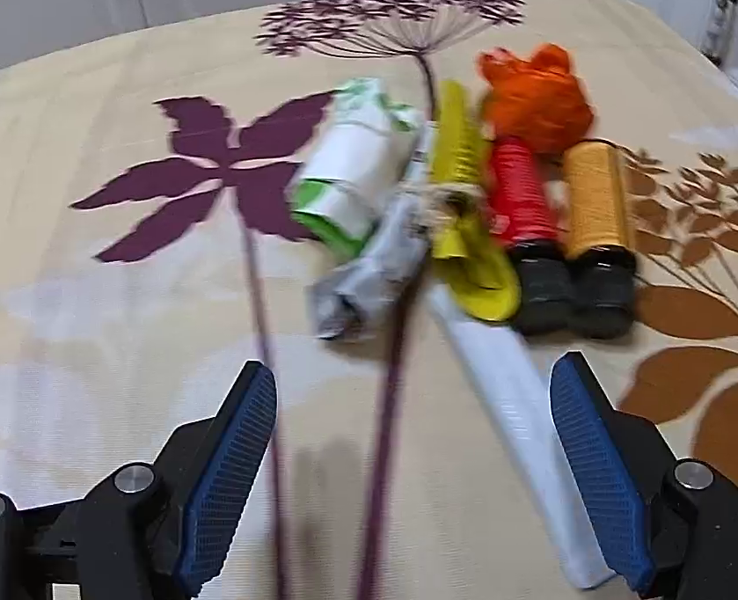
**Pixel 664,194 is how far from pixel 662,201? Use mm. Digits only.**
4

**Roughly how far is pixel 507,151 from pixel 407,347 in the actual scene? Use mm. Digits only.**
77

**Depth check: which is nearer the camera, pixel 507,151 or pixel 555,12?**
pixel 507,151

